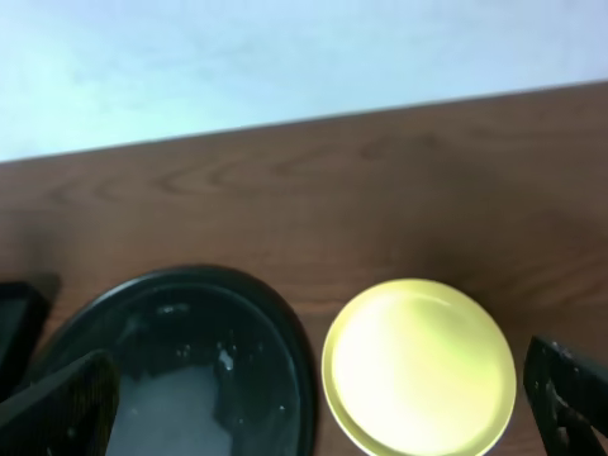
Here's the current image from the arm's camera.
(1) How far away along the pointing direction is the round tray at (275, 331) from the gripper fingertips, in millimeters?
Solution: 311
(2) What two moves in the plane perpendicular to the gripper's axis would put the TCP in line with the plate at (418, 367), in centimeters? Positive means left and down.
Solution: (-11, 24)
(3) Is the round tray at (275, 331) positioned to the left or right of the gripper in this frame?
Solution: left
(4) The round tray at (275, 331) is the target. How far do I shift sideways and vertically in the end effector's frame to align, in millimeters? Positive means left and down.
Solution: (41, 237)
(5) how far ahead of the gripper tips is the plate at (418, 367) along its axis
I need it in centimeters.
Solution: 25
